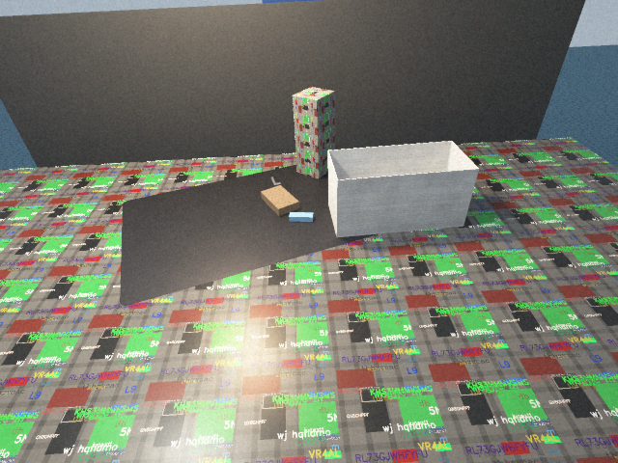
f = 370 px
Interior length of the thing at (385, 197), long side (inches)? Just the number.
12.4

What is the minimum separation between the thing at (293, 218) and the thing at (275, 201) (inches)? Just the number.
0.7

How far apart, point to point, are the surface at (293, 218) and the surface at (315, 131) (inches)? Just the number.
10.5

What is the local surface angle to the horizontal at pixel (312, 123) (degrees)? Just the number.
90

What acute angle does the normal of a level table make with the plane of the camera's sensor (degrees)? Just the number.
38

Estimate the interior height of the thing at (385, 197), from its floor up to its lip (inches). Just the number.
6.2

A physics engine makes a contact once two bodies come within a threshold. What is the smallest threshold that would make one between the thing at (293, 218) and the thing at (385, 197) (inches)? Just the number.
1.8

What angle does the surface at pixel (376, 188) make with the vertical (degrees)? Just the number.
0

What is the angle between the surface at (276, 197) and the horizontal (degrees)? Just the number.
1

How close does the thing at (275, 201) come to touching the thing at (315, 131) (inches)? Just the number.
4.7

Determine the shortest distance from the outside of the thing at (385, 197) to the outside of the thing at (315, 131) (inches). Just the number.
5.4

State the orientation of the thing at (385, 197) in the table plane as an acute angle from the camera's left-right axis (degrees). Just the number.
5

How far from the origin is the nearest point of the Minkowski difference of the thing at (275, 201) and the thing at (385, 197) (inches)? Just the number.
3.1

